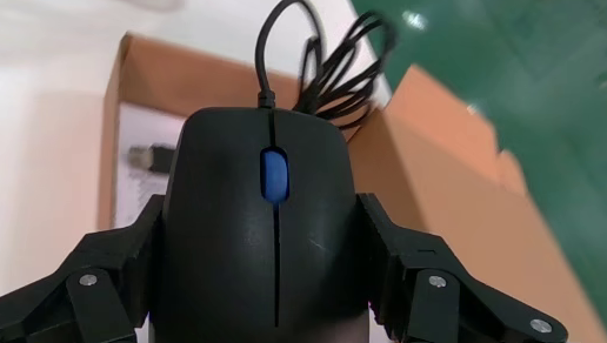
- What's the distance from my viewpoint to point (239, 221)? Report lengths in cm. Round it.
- 13 cm.
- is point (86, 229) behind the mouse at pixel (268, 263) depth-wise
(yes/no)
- yes
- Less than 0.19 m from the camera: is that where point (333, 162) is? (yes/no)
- yes
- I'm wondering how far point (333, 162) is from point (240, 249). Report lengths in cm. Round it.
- Around 4 cm, point to point.
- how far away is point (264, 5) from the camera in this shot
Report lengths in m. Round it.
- Close to 0.50 m.
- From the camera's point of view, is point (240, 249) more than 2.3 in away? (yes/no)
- yes
